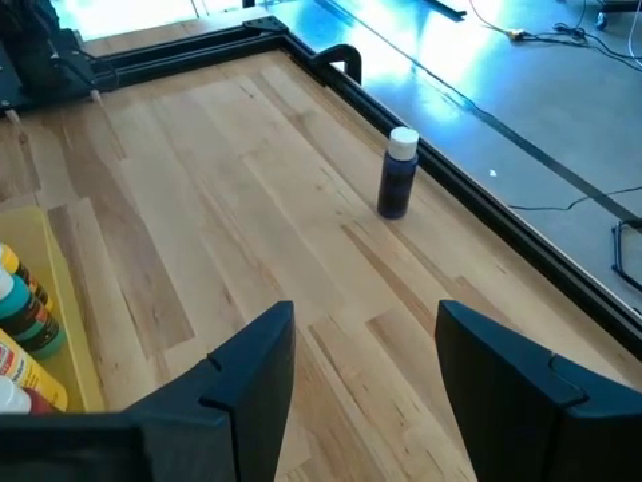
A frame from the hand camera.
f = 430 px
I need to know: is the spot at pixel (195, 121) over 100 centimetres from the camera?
No.
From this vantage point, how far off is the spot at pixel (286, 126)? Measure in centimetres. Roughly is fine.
59 centimetres.
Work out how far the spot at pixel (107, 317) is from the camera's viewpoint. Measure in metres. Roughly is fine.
0.39 metres.
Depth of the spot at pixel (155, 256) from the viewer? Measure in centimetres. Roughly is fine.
44 centimetres.
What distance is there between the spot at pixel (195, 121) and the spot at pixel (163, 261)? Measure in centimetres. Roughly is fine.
25 centimetres.
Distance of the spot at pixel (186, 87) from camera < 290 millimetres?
No.
